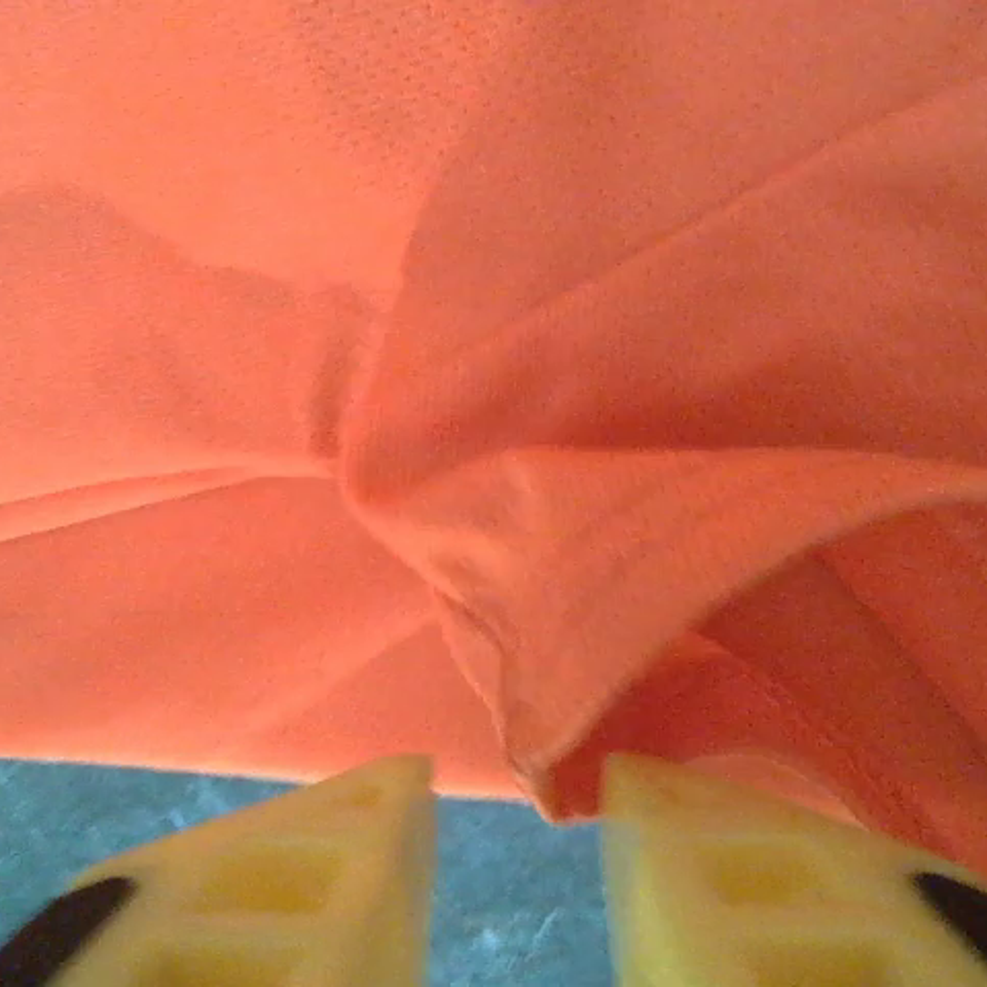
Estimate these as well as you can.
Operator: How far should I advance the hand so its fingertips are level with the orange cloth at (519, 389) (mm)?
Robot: 30 mm
